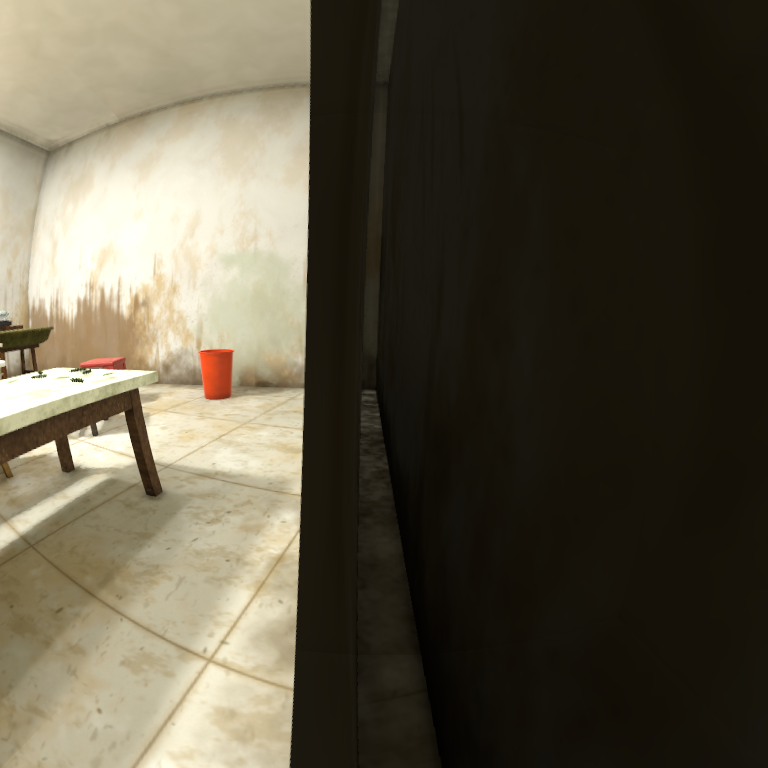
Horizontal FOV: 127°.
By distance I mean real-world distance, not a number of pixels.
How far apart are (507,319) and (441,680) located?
405 millimetres

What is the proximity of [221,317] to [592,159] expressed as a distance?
2.600 m

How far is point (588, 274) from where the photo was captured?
0.129m

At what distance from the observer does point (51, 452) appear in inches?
36.56

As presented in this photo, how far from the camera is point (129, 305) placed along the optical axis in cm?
225.1

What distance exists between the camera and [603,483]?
4.56 inches

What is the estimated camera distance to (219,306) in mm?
2315

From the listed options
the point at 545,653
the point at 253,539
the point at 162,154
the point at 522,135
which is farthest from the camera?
the point at 162,154

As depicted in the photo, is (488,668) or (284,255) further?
(284,255)

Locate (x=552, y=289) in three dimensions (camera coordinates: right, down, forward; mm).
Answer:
(88, -49, 161)

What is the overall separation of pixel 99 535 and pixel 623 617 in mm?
971

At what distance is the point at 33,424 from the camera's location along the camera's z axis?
415 millimetres

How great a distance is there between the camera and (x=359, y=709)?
321 mm

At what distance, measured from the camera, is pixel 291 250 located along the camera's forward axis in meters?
2.277

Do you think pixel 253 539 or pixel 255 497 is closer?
pixel 253 539

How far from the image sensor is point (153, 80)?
4.956ft

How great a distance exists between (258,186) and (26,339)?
78.07 inches

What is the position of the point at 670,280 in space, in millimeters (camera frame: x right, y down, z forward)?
(93, -33, 81)

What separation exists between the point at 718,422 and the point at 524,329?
5.53 inches

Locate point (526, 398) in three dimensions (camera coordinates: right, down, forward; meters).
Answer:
(0.085, 0.009, 0.193)

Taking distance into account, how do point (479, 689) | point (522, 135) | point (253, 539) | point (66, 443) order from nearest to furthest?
point (522, 135) → point (479, 689) → point (253, 539) → point (66, 443)

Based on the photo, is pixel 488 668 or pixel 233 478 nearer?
pixel 488 668

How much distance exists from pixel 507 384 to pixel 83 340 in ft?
11.407
